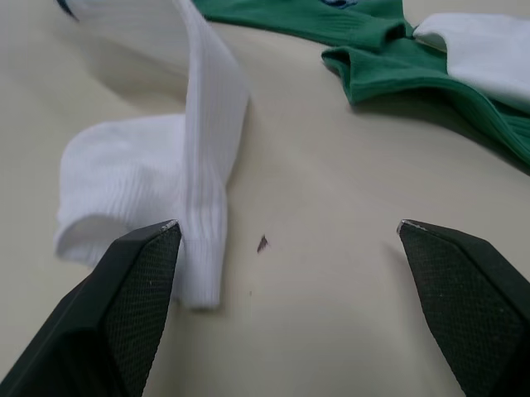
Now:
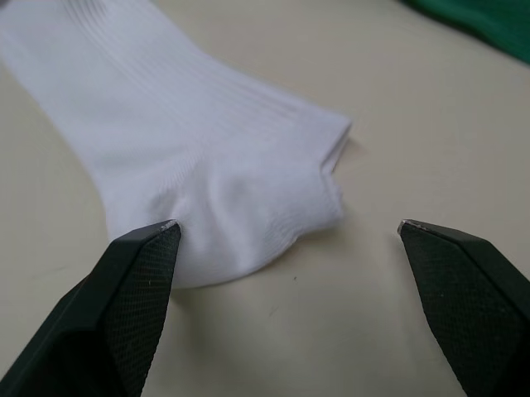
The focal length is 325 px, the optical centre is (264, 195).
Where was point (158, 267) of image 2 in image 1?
on the gripper
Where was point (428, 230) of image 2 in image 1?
on the gripper
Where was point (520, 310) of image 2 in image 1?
on the gripper
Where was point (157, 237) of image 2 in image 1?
on the gripper
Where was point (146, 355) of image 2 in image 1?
on the gripper
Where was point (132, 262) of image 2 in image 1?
on the gripper
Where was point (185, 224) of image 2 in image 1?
moved
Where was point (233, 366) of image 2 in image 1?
out of view
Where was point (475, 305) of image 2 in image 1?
on the gripper
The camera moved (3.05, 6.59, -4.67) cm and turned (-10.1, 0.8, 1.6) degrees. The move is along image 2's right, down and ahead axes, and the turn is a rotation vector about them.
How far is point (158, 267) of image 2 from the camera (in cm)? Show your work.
Same point in image 1: it moves with the camera, so can't triangulate
Depth ≈ 8.0 cm
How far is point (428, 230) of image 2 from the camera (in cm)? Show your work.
Same point in image 1: it moves with the camera, so can't triangulate
Depth ≈ 8.6 cm
